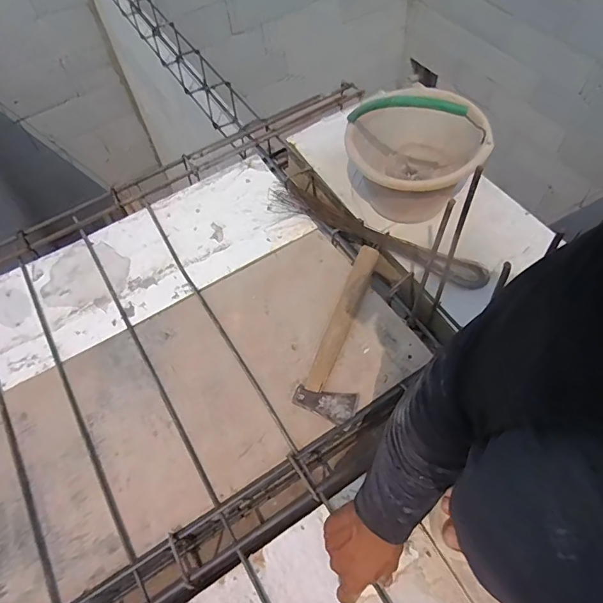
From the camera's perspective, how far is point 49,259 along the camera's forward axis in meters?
0.92

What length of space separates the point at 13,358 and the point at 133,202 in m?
0.41

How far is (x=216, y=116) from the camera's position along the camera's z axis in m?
1.38

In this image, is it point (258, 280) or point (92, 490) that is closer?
point (92, 490)

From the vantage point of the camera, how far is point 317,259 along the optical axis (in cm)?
87.0

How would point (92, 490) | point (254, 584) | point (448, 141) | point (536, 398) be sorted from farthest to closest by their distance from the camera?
point (448, 141) → point (92, 490) → point (254, 584) → point (536, 398)

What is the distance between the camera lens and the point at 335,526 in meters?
0.54

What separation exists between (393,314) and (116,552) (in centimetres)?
54.7

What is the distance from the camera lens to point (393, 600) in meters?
0.57

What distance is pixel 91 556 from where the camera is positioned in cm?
61.8

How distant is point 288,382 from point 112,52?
2.48 metres

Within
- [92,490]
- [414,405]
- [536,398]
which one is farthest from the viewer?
[92,490]

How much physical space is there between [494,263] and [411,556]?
51.9 cm

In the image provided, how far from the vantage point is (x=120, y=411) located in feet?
2.38

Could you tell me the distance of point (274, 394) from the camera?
28.55 inches

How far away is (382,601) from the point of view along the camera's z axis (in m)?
0.57

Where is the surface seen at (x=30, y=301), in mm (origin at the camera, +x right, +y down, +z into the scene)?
(-518, 1, 863)

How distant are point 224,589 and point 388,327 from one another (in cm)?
45.3

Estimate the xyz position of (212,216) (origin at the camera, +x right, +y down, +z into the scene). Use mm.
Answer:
(-187, -178, 947)

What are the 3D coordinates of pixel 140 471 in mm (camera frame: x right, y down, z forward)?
(-242, 256, 678)

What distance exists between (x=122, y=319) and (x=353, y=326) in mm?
419

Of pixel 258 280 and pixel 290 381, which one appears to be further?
pixel 258 280
